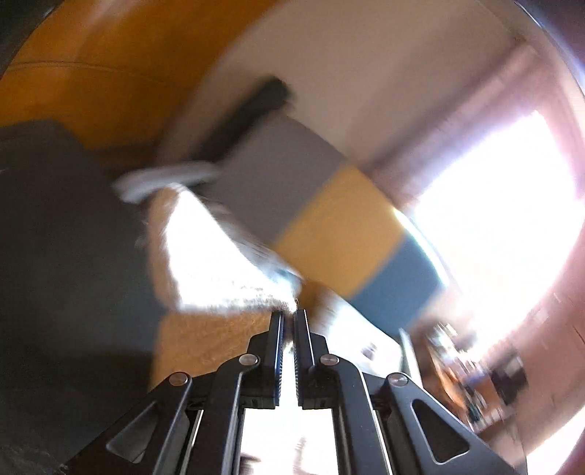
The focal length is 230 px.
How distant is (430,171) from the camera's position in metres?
0.809

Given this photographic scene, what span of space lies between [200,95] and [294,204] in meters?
0.848

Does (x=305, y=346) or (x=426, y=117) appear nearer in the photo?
(x=305, y=346)

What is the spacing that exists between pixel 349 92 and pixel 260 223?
29.73 inches

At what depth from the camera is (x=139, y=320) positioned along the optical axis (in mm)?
227

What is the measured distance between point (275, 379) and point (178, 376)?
0.035 metres

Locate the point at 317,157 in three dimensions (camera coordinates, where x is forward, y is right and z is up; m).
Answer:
(0.776, 0.111, 0.363)

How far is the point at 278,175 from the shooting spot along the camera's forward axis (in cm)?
80.8

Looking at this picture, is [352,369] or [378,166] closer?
[352,369]

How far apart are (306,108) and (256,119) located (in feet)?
0.920

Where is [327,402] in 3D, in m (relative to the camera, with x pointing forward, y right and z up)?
(0.067, 0.014, -0.052)

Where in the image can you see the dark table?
(66,238)

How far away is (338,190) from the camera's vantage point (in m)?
0.795

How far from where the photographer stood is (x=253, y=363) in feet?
0.250

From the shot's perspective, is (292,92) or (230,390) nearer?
(230,390)

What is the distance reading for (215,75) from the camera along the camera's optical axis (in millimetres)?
874

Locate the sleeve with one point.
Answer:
[205,256]

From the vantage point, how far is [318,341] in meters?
0.098

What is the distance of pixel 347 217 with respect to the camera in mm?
818
